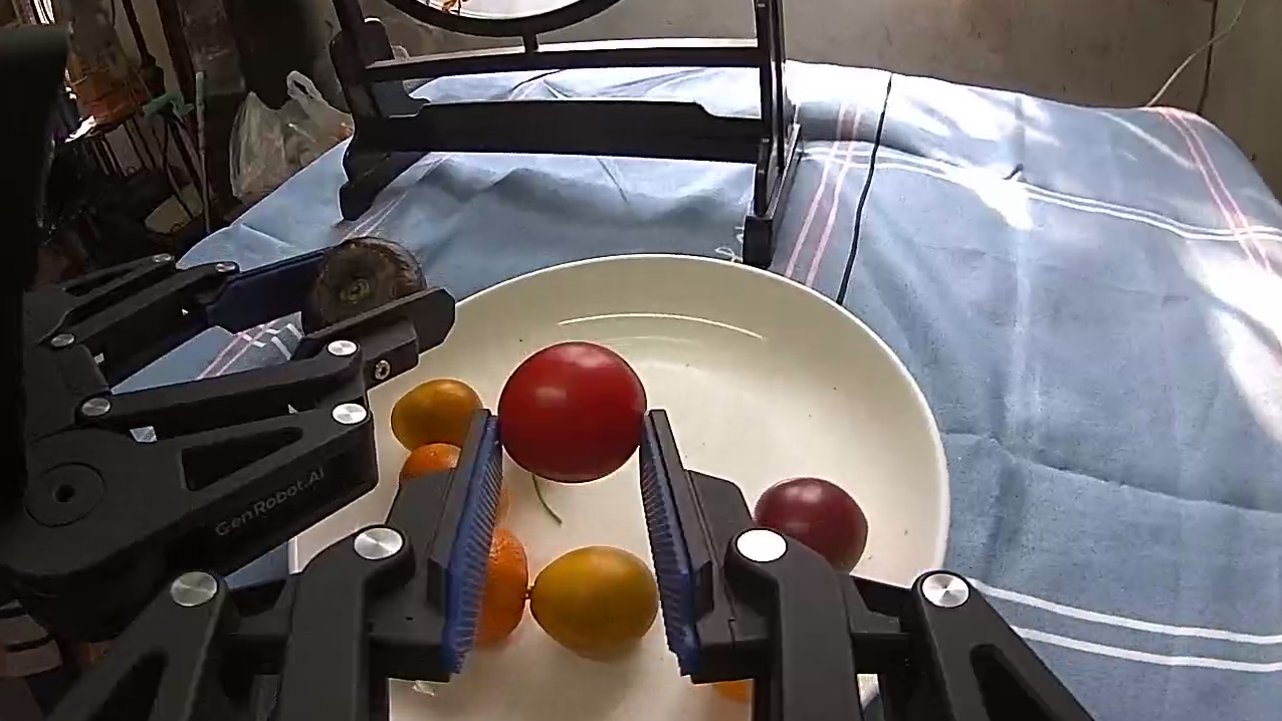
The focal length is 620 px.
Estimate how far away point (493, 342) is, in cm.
31.0
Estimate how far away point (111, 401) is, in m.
0.103
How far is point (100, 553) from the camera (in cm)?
6.8
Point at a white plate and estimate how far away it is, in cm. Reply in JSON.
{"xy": [771, 384], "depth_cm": 26.5}
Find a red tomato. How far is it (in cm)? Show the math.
Location: (570, 411)
Edges: (556, 480), (585, 342)
Span in pixels = sqrt((585 - 556)**2 + (480 - 342)**2) = 141 px
Physical span ~ 2.8 cm
Depth = focal length * physical span / span in pixels = 620 * 2.8 / 141 = 12.3 cm
